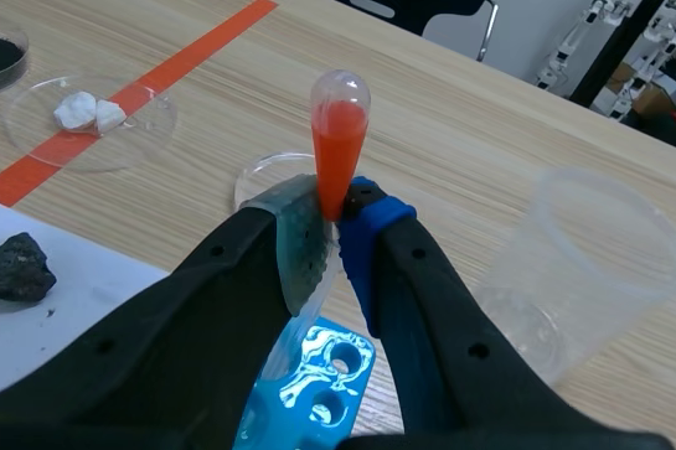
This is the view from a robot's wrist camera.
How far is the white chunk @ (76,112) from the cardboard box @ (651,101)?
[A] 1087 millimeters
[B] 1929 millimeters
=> B
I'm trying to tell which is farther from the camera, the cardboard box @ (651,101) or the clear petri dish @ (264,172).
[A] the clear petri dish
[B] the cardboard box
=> B
